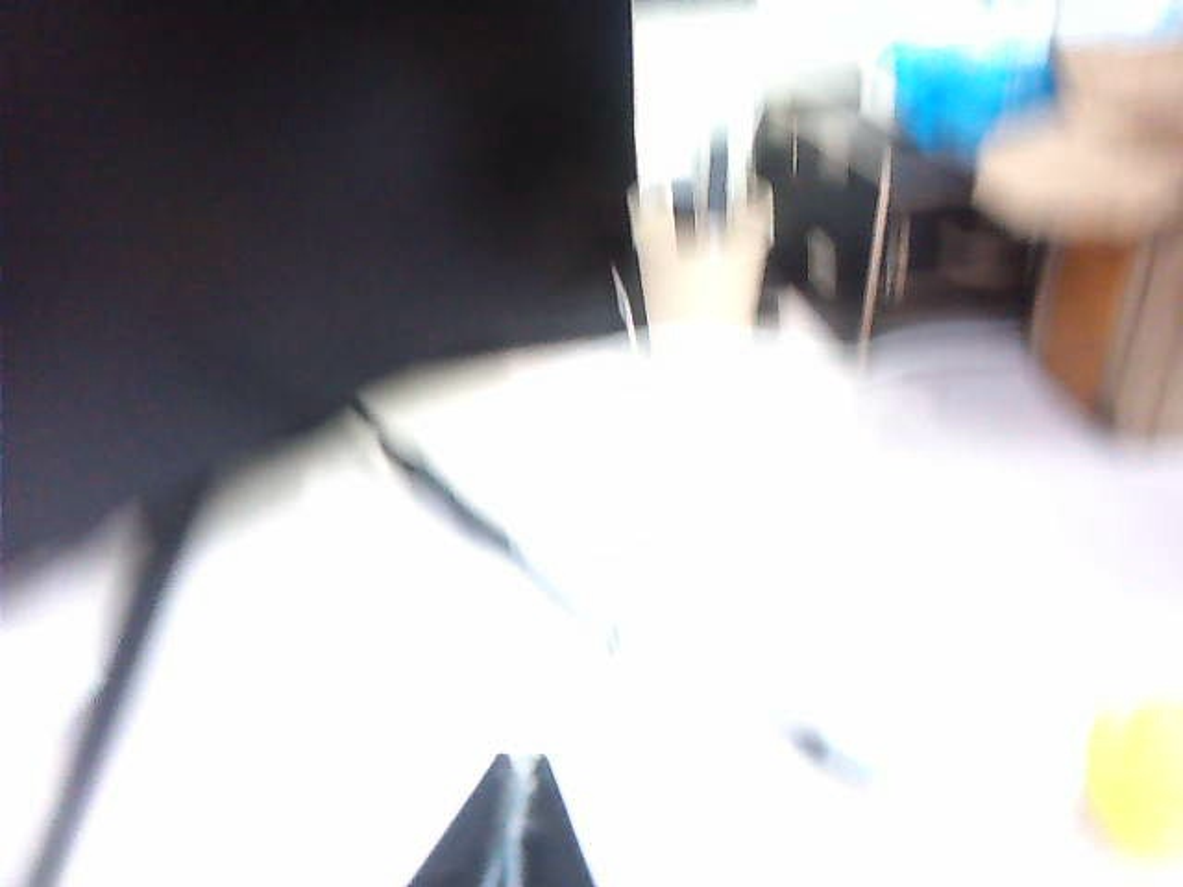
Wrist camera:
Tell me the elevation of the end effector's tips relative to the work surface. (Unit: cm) 15.8 cm
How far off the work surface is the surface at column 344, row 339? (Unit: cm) 8.1 cm
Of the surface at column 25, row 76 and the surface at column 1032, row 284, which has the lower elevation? the surface at column 1032, row 284
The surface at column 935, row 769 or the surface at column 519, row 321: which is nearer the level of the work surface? the surface at column 935, row 769
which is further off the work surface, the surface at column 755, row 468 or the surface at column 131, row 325 the surface at column 131, row 325
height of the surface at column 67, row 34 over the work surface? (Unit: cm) 21.3 cm
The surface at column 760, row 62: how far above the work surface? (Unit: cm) 13.0 cm
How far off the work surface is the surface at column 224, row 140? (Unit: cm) 17.2 cm
